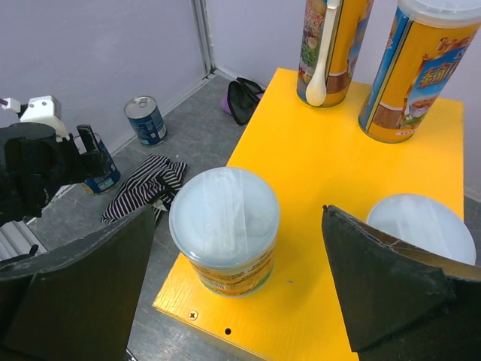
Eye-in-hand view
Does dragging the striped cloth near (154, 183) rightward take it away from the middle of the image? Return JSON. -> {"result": "no"}
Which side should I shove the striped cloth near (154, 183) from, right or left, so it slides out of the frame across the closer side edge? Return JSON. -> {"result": "right"}
